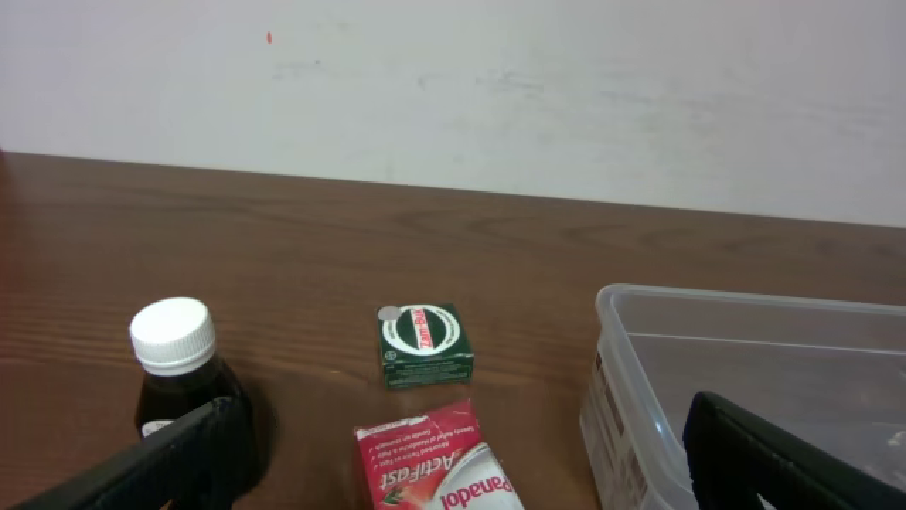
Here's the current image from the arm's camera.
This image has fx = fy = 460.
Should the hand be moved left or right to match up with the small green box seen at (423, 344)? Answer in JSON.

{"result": "left"}

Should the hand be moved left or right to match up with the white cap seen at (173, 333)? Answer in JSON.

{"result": "left"}

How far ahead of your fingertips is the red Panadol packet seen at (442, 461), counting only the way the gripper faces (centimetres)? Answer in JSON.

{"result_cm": 9.5}

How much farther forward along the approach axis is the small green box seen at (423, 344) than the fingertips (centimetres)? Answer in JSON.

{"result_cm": 19.2}

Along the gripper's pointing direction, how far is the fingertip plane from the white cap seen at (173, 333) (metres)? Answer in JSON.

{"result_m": 0.088}

